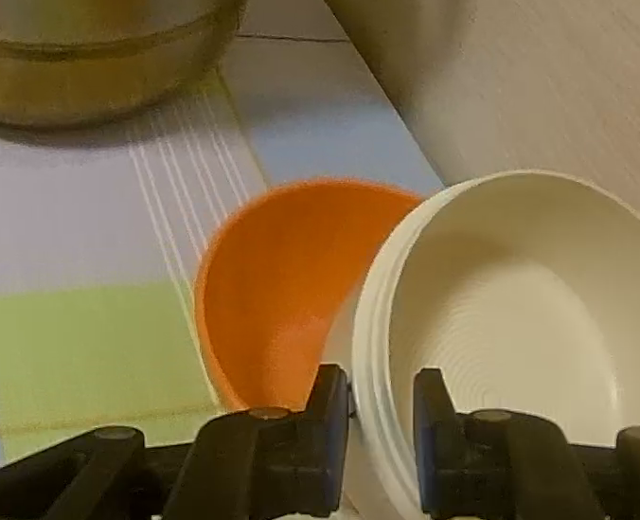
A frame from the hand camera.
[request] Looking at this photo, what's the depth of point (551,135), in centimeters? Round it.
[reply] Maybe 39 centimeters.
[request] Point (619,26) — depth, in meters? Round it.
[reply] Roughly 0.33 meters.
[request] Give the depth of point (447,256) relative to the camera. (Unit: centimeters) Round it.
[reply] Close to 21 centimeters.
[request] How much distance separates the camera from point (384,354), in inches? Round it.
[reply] Approximately 6 inches.
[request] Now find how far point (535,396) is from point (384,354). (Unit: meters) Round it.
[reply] About 0.08 meters, straight-line.
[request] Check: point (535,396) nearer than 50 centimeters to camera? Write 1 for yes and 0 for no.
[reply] 1
